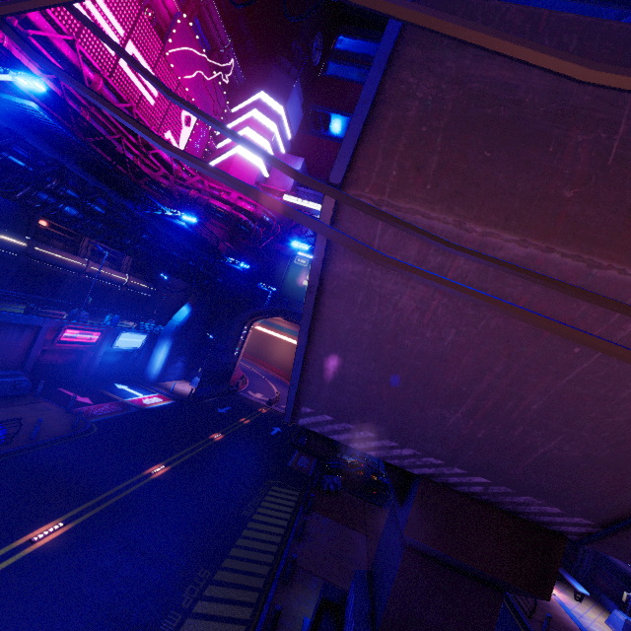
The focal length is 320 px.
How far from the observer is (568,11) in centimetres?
4644

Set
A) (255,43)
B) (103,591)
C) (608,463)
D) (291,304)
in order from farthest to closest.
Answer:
(255,43) → (291,304) → (103,591) → (608,463)

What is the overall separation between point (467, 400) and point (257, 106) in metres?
44.6

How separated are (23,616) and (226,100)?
4267cm

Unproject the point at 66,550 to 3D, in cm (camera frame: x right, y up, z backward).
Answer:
(-830, -784, -1052)

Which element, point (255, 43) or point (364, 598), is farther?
point (255, 43)

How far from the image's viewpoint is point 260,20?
47.9m

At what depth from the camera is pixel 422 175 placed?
348cm

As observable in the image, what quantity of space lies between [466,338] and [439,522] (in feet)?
13.6

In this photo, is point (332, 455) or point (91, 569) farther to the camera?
point (332, 455)

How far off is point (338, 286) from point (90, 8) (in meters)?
29.4

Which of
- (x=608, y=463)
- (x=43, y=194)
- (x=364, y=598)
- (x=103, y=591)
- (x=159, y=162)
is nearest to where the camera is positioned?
(x=608, y=463)

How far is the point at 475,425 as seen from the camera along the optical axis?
4.93m

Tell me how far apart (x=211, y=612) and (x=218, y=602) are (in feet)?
1.46

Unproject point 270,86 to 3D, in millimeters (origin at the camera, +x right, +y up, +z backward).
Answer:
(-5608, 28654, -39438)

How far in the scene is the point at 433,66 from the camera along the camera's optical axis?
3.64 metres

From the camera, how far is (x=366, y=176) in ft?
11.7

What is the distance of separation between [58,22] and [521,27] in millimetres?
26010

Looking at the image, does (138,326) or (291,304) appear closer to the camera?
(138,326)

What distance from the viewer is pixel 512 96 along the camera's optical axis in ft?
11.4

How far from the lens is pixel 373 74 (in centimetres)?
365

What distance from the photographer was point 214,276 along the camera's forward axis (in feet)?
85.5

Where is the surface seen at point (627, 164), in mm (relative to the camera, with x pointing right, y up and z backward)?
(3201, 1552, -3236)
